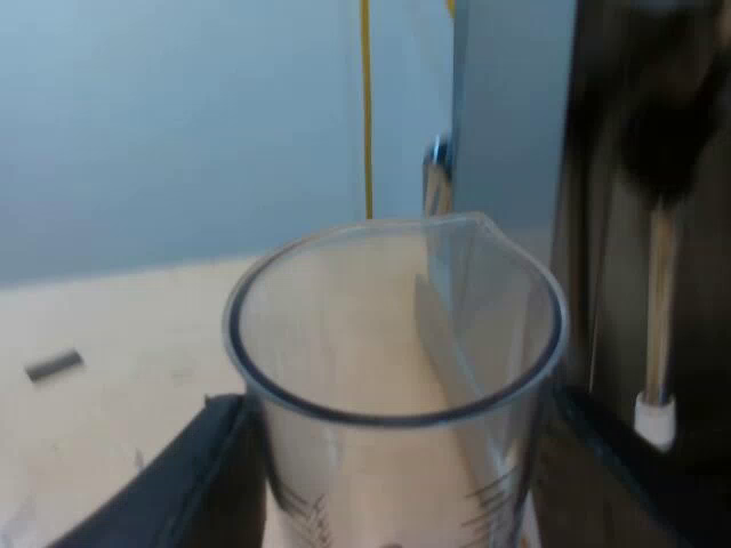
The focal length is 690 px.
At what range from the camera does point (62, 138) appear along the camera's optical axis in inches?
34.87

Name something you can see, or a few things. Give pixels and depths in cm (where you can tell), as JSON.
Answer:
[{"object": "dark espresso machine", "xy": [651, 137], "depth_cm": 19.4}, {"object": "clear measuring glass", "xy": [394, 331]}]

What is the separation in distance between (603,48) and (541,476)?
13.6cm

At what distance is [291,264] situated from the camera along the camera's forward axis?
12.1 cm

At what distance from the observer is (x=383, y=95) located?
37.65 inches

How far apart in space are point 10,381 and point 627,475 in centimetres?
41.3

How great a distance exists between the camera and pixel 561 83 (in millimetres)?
213

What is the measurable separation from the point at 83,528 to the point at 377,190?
958 millimetres

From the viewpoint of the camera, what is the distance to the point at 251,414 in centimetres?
11.1

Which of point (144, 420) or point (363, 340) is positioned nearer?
point (363, 340)

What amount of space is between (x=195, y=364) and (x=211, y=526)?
13.48 inches

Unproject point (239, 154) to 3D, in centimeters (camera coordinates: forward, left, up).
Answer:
(95.0, 18.5, 18.7)

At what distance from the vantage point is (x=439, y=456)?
9.3cm

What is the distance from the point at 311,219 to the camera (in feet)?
3.34

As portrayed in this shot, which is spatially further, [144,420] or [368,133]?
[368,133]

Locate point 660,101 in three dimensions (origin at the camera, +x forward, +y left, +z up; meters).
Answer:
(0.193, -0.079, 0.053)

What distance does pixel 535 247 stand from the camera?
247mm
